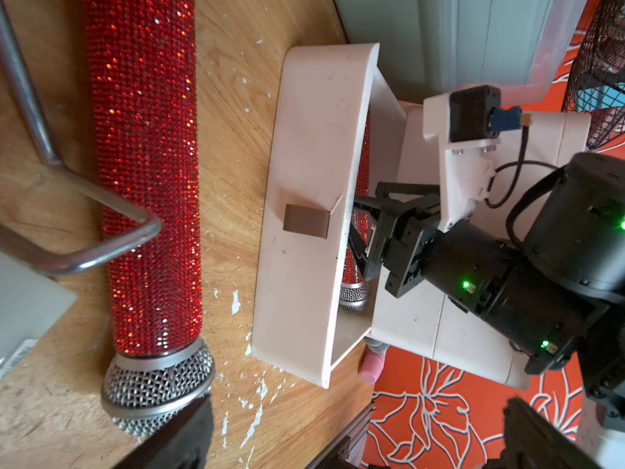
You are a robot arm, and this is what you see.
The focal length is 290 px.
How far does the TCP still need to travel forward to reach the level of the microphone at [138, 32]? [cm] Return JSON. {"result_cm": 8.2}
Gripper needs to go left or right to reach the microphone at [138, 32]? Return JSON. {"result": "left"}
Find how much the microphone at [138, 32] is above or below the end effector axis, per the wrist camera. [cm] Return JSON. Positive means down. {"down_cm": -10.9}
